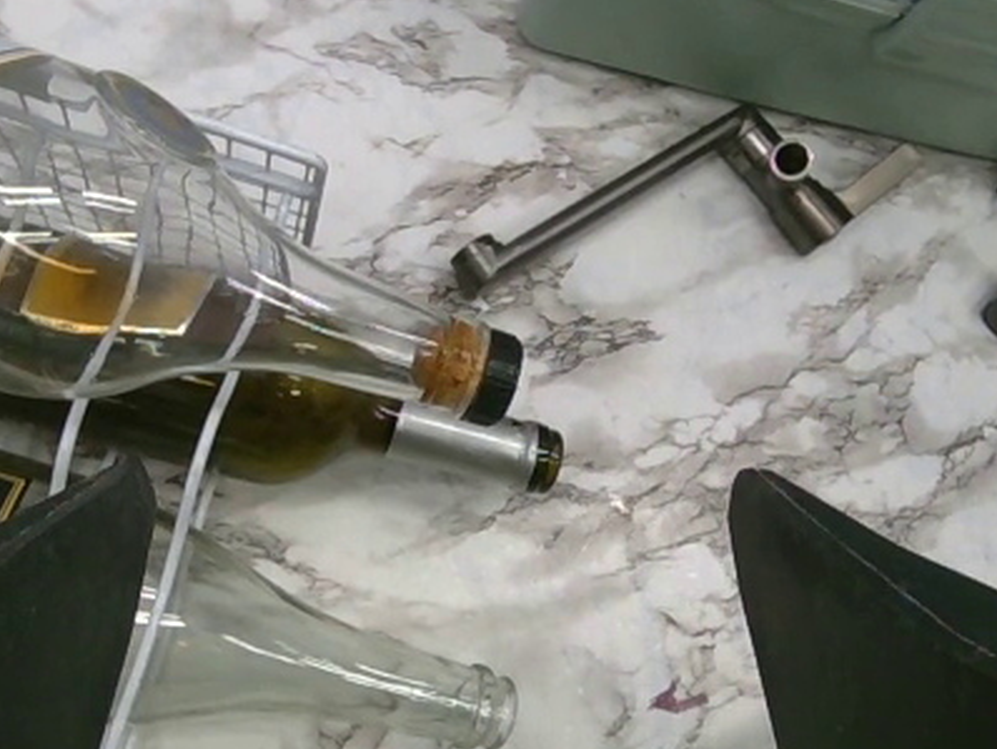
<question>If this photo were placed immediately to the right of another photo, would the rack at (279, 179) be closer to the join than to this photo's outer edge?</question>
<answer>Yes.</answer>
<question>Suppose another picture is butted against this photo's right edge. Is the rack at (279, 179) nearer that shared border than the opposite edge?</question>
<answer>No.</answer>
